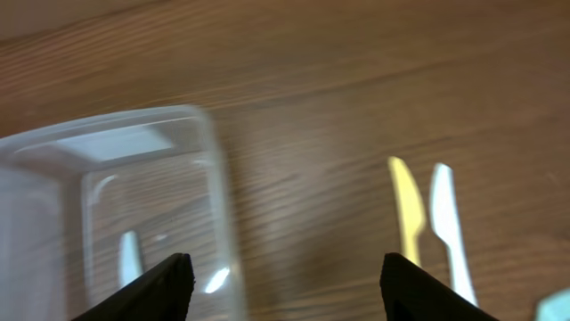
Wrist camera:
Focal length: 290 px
How far would I have to move to get from the surface at [411, 144] to the surface at [435, 251] in a straight line in metres? Tell me briefly.

Best guess: 0.110 meters.

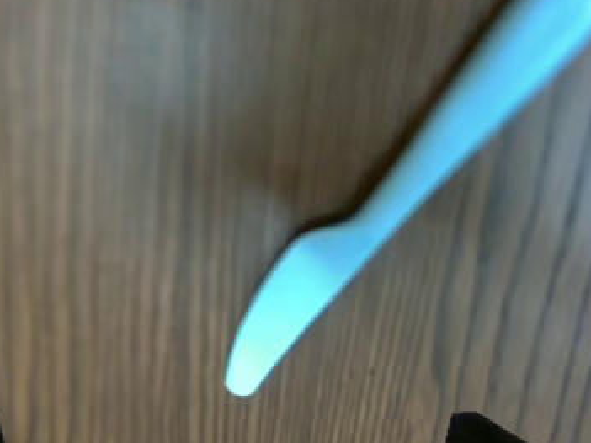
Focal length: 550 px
How far would I have to move to get from the surface at [100, 415] to the surface at [568, 307] in a straight line in metres? Tell me briefly.

Best guess: 0.179 meters.

